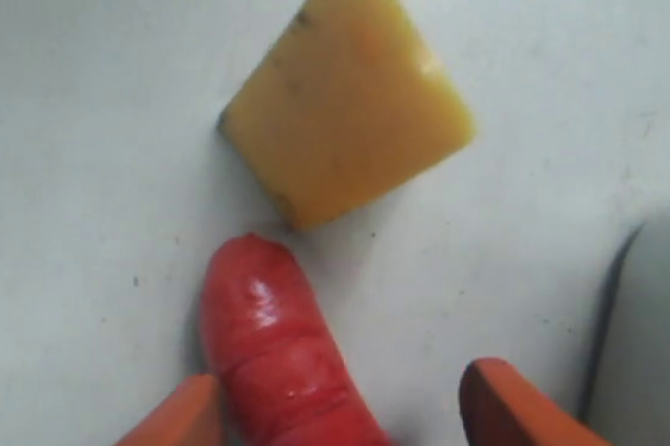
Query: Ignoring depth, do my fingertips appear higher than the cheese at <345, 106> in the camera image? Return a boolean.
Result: false
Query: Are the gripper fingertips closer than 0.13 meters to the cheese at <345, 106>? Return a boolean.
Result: true
